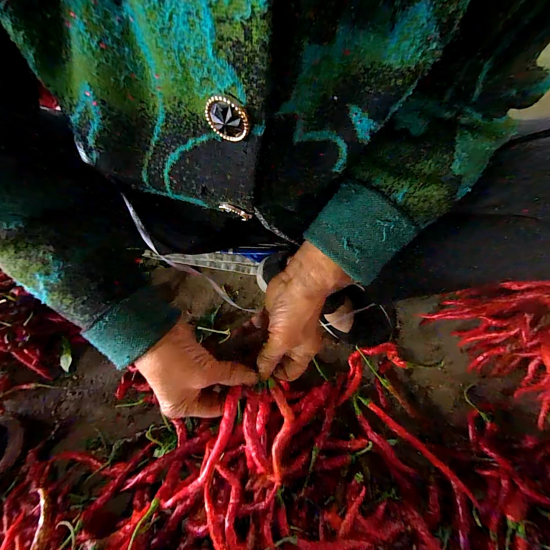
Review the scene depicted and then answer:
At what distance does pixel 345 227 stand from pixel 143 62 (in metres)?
0.177

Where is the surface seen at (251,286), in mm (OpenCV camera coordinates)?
(-40, 20, 459)

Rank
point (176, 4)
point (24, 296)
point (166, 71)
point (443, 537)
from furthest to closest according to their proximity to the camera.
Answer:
point (24, 296) > point (443, 537) > point (166, 71) > point (176, 4)

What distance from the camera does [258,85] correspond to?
12.4 centimetres

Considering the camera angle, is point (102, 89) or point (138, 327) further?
point (138, 327)

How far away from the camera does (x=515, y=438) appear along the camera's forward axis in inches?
14.59

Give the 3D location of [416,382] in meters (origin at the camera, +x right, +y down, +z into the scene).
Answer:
(0.219, 0.166, 0.414)

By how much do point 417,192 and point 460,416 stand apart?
0.358m

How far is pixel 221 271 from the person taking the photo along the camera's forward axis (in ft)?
1.510

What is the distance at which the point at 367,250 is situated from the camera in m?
0.234

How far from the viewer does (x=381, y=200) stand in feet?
0.746

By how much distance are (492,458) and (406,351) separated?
16.3 cm

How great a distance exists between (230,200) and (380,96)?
0.363 feet

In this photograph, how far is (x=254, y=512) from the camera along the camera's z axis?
1.027 feet

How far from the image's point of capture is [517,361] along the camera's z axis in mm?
383

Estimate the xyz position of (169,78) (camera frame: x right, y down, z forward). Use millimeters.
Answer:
(-53, -99, 133)

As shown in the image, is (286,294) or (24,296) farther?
(24,296)

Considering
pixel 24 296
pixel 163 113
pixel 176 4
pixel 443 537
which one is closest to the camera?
pixel 176 4

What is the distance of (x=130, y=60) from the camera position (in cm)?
13.8

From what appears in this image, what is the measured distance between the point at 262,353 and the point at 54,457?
0.358m

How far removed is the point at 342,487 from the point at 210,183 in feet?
1.290

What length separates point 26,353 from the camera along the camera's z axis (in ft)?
1.285

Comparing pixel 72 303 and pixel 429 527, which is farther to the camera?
pixel 429 527
